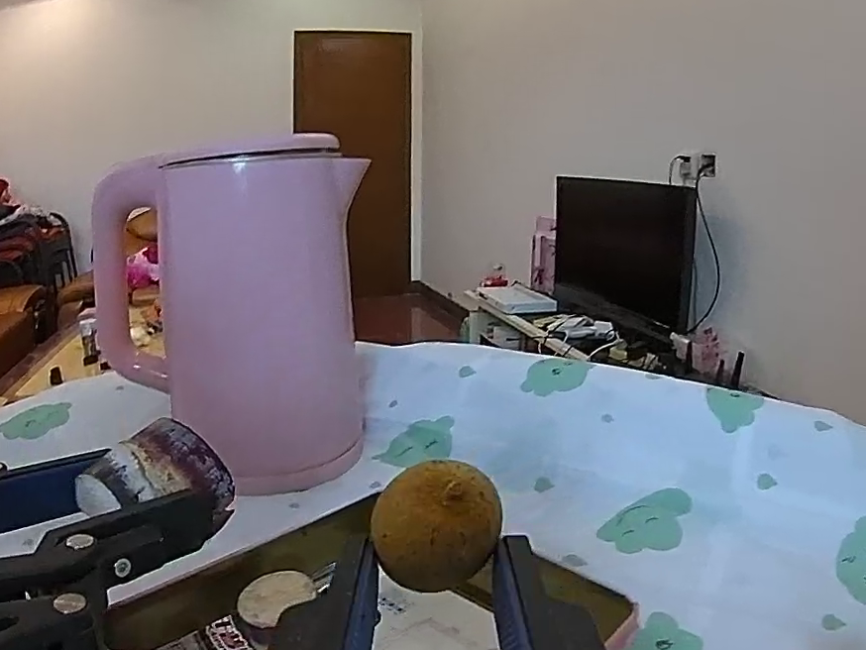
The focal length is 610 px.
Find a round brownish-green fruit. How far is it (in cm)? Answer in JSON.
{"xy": [435, 517], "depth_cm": 11.3}
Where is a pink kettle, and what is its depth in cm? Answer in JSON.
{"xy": [260, 370], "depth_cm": 37.0}
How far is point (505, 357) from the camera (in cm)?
47.1
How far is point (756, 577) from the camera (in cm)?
29.2
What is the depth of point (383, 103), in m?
4.102
